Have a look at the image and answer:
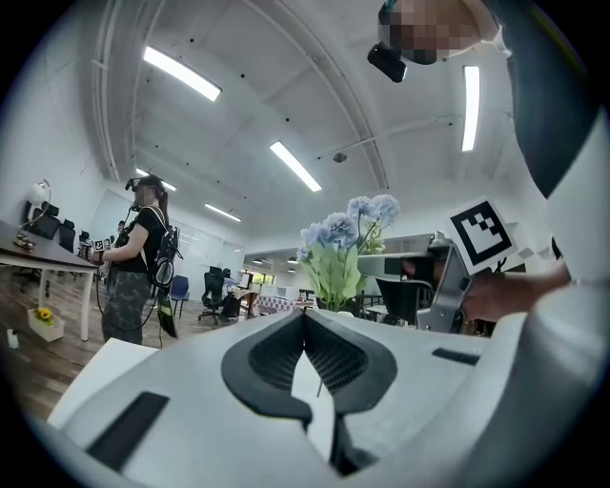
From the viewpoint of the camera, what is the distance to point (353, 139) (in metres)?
2.274

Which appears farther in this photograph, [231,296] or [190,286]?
[190,286]

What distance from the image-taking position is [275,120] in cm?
210.6

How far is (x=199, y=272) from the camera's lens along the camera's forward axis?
422.9cm

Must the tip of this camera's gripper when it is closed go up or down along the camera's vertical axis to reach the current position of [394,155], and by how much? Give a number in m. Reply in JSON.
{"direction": "up", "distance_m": 1.735}

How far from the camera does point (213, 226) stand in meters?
4.667

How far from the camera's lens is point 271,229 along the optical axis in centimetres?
524.1

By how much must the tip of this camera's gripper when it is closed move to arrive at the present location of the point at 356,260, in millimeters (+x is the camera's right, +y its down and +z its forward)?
(62, -29, 71)

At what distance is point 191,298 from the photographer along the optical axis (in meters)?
3.870

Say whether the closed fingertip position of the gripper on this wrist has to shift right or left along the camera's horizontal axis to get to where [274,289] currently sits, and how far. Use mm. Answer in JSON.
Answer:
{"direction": "left", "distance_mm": 646}

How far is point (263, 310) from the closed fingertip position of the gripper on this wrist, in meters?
3.092

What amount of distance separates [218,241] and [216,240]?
0.080 meters

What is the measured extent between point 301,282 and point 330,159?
4.694 metres

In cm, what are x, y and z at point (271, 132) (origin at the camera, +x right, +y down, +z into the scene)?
(-63.4, -211.6, 236.0)

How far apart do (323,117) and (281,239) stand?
11.826 ft

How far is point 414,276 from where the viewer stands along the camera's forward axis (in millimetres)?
127

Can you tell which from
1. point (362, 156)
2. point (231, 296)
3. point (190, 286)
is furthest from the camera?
point (190, 286)

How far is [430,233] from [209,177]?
576.2 centimetres

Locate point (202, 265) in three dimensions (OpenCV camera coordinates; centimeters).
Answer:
(-349.4, 81.7, 432.9)

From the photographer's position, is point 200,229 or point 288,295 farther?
point 200,229

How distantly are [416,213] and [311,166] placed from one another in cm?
252.4

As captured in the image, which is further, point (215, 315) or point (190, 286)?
point (190, 286)

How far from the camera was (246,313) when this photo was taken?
422.2 cm

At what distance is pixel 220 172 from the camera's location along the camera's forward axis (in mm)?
3472

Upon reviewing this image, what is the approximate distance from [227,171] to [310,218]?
2.727m

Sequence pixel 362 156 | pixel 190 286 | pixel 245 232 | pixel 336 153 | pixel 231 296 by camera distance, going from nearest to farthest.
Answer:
1. pixel 336 153
2. pixel 362 156
3. pixel 231 296
4. pixel 190 286
5. pixel 245 232

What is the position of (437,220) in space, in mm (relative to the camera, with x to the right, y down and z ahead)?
(2669, -426, 2258)
